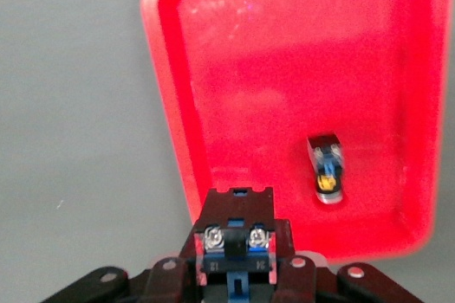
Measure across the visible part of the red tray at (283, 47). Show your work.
Physical size ~ 26.6 cm
Edge pixels: (169, 123), (444, 89)
Apparent size = sqrt((444 - 169)**2 + (123 - 89)**2) = 277 px
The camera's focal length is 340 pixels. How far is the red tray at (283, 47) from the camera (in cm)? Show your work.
Depth = focal length * physical size / apparent size = 340 * 26.6 / 277 = 32.6 cm
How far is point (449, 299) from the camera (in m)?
0.457
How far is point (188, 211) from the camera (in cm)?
39.3
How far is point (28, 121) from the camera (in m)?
0.347
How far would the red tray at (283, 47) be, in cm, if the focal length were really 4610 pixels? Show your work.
Depth = focal length * physical size / apparent size = 4610 * 26.6 / 277 = 442.7 cm
